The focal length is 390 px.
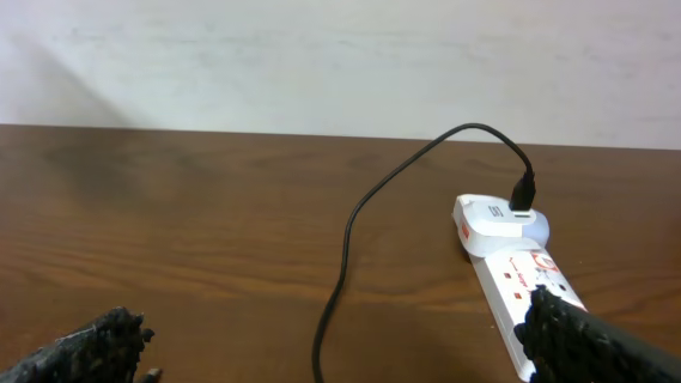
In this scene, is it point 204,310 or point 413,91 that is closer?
point 204,310

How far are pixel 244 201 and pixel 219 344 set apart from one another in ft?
0.642

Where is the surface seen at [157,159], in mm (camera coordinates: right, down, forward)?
(-256, -44, 529)

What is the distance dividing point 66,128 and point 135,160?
19.1 centimetres

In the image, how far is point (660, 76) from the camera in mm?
571

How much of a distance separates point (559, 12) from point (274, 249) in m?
0.483

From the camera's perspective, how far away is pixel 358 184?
493mm

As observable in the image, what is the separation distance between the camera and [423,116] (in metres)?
0.603

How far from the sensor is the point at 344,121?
610 mm

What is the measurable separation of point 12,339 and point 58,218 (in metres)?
0.164

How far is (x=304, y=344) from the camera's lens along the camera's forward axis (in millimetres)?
287

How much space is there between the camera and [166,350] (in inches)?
10.80

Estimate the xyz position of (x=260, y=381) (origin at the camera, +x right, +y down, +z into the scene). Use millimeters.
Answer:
(-55, 129, 259)

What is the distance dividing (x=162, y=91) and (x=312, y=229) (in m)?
0.366

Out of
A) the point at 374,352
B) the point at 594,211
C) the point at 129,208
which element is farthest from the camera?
the point at 594,211

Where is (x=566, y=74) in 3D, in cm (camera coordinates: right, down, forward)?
(32.2, -16.6, 57.1)

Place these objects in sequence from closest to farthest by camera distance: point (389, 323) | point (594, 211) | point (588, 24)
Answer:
1. point (389, 323)
2. point (594, 211)
3. point (588, 24)

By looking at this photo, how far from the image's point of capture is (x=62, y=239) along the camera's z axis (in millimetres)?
372

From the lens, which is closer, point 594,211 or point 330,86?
point 594,211

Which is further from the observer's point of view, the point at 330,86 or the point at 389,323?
the point at 330,86

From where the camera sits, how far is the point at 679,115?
1.970 ft

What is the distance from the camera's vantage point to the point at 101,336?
7.4cm

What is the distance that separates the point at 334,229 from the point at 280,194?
0.093m
